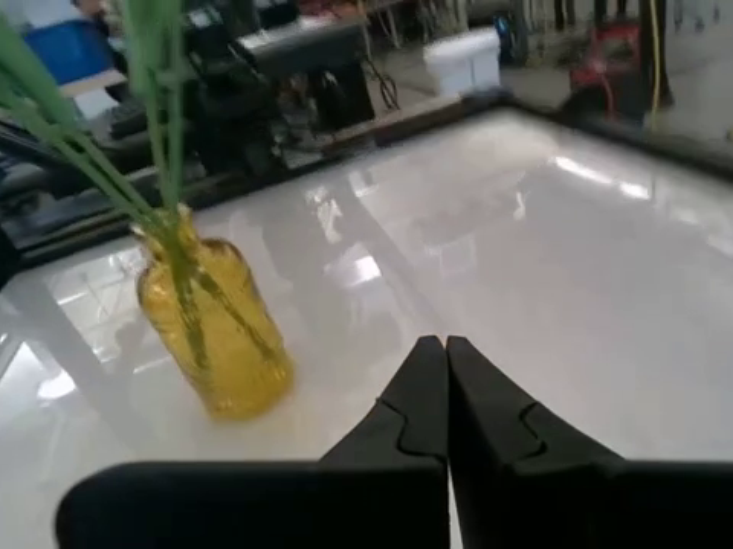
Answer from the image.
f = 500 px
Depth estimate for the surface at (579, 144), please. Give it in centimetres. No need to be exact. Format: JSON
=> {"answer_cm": 53}
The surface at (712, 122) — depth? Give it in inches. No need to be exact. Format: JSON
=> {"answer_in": 96}
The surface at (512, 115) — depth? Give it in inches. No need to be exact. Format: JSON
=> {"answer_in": 27}
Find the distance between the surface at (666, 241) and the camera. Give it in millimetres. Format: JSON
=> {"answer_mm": 330}
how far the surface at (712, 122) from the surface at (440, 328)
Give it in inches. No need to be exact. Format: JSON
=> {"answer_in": 113}
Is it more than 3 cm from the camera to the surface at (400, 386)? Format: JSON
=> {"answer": true}
